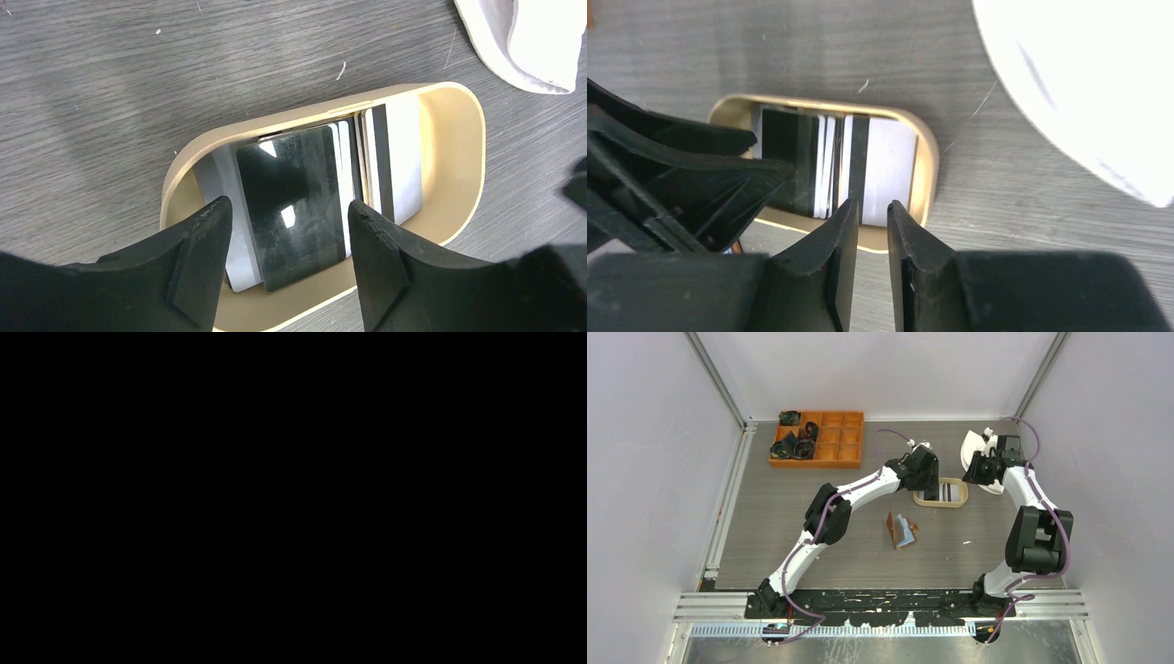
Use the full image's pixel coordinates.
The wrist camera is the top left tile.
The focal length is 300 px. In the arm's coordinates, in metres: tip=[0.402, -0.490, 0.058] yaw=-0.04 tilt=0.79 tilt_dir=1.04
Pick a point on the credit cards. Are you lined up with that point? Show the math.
Credit cards: at (293, 194)
Where the gripper would land if it went straight down: (280, 199)
Gap right in the image ≈ 0.007 m
Gap up in the image ≈ 0.001 m
Image right, in the arm's axes = (cos(yaw), sin(yaw)) = (cos(-0.04), sin(-0.04)) = (0.999, -0.040)
Image up, in the arm's axes = (-sin(yaw), cos(yaw)) = (0.040, 0.999)
Move = gap right · image right + gap up · image up = 0.007 · (0.999, -0.040) + 0.001 · (0.040, 0.999) = (0.007, 0.001) m
New position = tip + move = (0.402, -0.490) + (0.007, 0.001) = (0.409, -0.489) m
Distance to move = √(0.007² + 0.001²) = 0.007 m
Lined up (within 0.02 m)? 0.007 < 0.02, so yes
